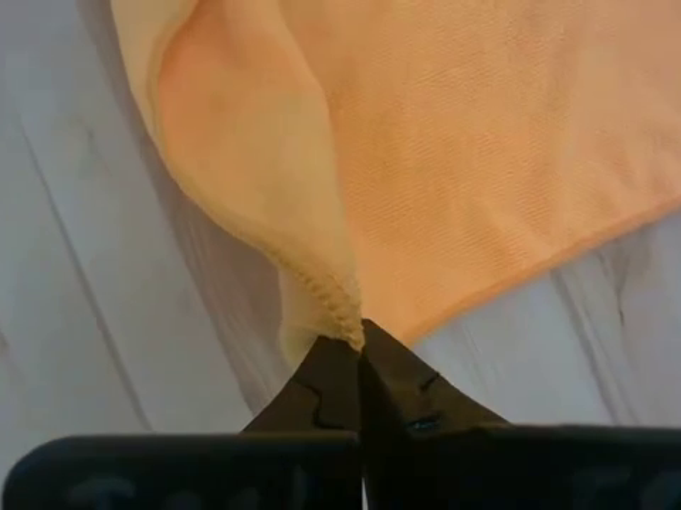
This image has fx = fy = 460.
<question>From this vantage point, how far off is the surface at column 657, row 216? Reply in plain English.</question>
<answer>Depth: 230 mm.</answer>
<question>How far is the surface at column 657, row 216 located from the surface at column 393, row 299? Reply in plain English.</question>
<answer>About 133 mm, straight-line.</answer>
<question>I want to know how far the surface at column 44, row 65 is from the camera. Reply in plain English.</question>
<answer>About 194 mm.</answer>
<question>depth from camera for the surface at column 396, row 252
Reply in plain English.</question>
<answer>The camera is 214 mm from the surface at column 396, row 252.</answer>
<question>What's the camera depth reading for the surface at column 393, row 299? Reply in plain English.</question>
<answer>Estimated at 212 mm.</answer>
